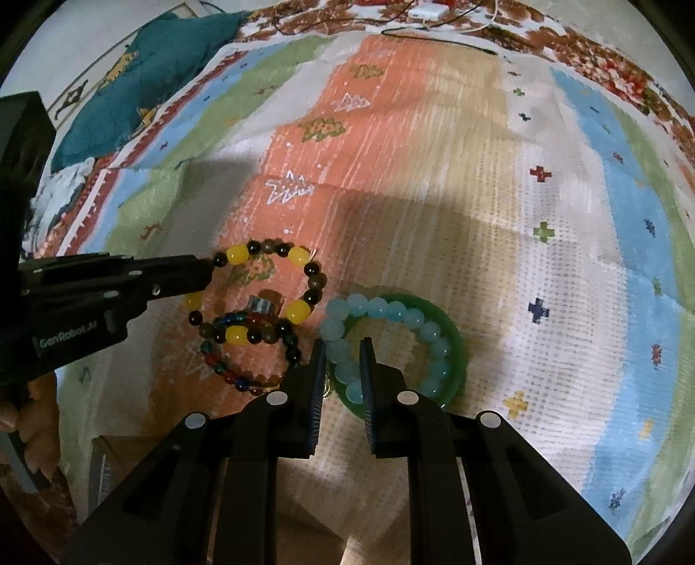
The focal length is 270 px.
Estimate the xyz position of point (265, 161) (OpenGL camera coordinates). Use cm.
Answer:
(-7.1, 10.8, -20.8)

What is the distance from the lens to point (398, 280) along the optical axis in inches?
6.07

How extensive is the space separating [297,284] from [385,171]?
0.105 m

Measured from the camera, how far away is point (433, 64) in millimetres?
245

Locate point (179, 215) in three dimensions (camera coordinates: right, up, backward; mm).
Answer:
(-157, 65, -209)

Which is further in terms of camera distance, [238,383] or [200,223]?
[200,223]

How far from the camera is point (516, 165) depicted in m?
0.167

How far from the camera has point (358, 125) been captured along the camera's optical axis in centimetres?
20.3

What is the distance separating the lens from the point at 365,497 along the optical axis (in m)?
0.110

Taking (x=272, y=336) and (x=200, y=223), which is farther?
(x=200, y=223)

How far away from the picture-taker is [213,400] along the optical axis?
0.142 m

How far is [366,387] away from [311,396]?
2.0cm

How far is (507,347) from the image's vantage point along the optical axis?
0.127 m

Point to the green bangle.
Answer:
[456, 352]

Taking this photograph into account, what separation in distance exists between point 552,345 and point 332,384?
13.0 centimetres

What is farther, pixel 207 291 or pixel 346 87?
pixel 346 87

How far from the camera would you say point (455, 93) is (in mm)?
219

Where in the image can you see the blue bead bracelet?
[386,330]

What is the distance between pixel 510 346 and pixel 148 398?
0.806 ft
